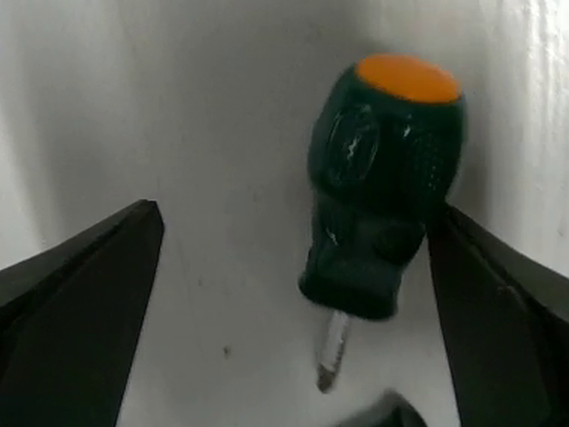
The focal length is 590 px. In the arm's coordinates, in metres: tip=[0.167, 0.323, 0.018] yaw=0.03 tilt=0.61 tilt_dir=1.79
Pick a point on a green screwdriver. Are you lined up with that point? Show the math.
Green screwdriver: at (378, 180)
Going straight down, the gripper lands at: (298, 204)
Offset right in the picture ≈ 0.022 m
Offset up in the picture ≈ 0.017 m
Picture right, in the arm's axes = (cos(yaw), sin(yaw)) = (cos(0.03), sin(0.03)) = (1.000, 0.030)
Picture up, in the arm's axes = (-sin(yaw), cos(yaw)) = (-0.030, 1.000)
Move = offset right * picture right + offset up * picture up = 0.022 * (1.000, 0.030) + 0.017 * (-0.030, 1.000) = (0.021, 0.018) m
Goal = tip + move = (0.167, 0.323) + (0.021, 0.018) = (0.188, 0.341) m
Distance to move = sqrt(0.021^2 + 0.018^2) = 0.028 m
Lined up (within 0.02 m)? 0.028 >= 0.02, so no
